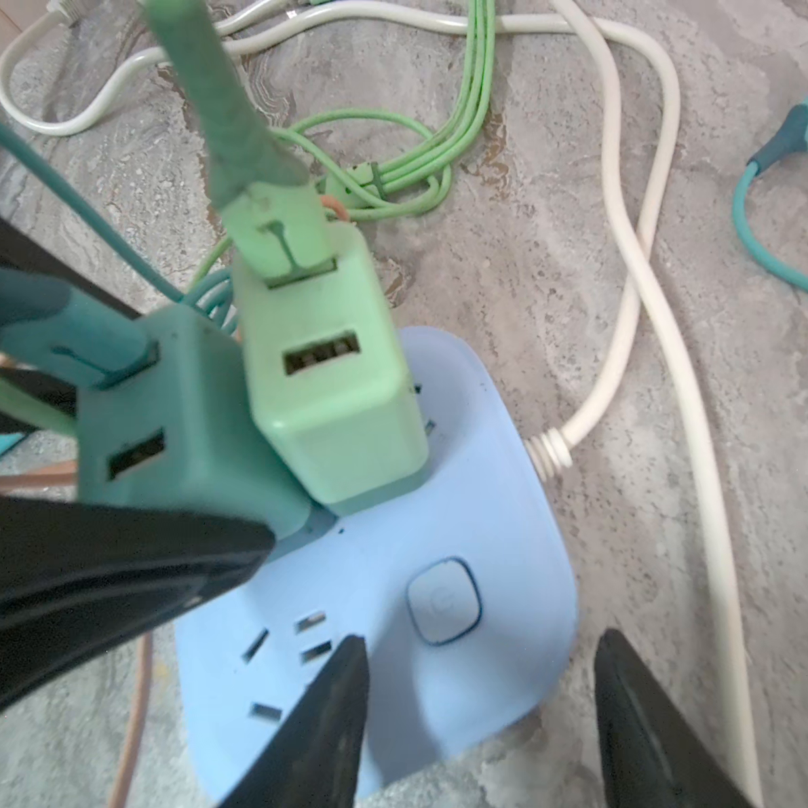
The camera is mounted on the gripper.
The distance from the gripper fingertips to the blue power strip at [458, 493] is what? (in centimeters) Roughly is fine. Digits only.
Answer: 3
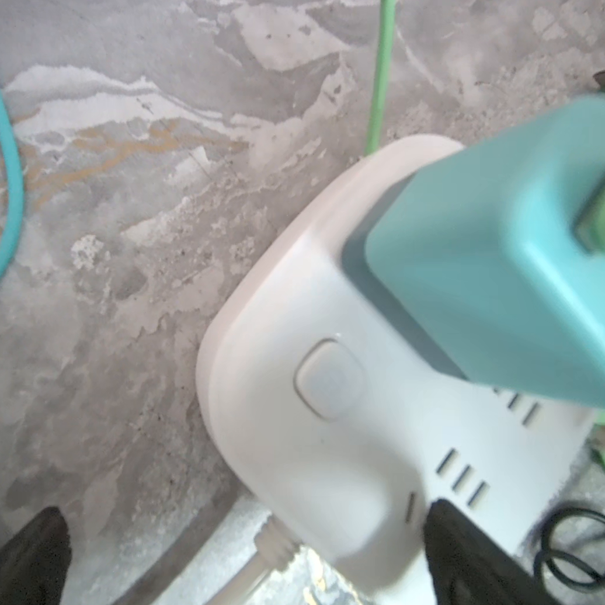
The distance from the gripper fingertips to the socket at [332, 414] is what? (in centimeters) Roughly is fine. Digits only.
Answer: 3
